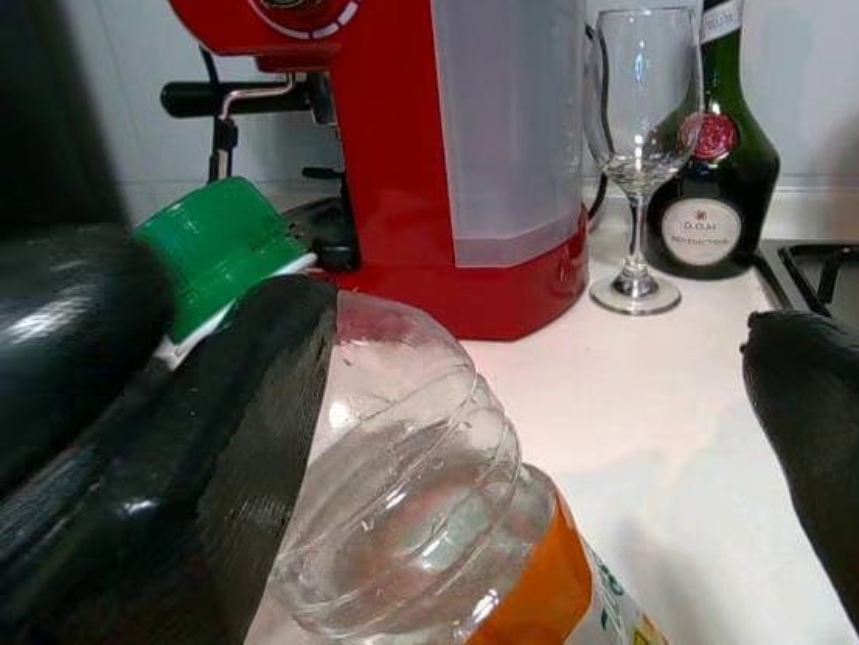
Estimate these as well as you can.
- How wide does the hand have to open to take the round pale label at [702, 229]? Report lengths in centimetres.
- Around 5.4 cm
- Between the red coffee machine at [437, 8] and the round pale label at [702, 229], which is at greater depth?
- The round pale label
